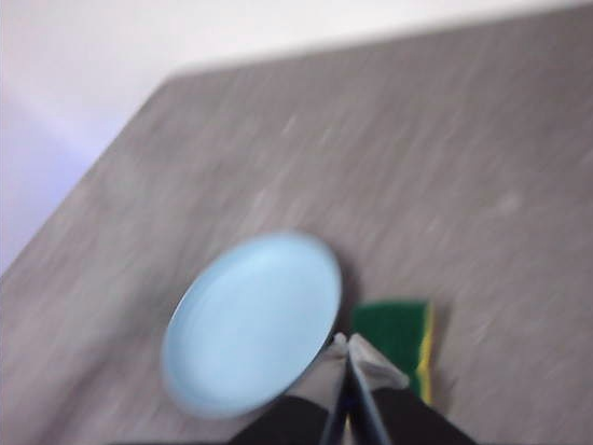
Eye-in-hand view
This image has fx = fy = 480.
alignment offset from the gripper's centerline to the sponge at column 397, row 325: right by 4.0 cm / down by 12.2 cm
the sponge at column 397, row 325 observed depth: 39.4 cm
